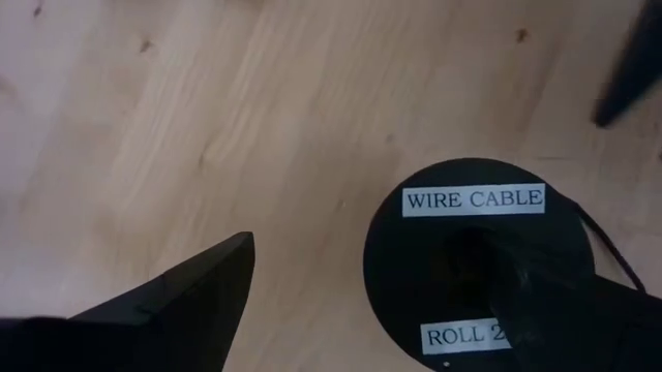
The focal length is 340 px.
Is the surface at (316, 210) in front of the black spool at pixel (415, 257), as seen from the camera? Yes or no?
No
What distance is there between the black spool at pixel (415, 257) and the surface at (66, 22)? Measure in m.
Approximately 0.212 m
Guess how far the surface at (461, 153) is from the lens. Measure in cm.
Approximately 13.8 cm
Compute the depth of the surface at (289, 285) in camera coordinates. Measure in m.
Approximately 0.145 m
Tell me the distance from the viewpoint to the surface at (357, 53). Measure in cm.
Approximately 14.8 cm
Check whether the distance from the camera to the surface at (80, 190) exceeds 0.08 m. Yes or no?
Yes
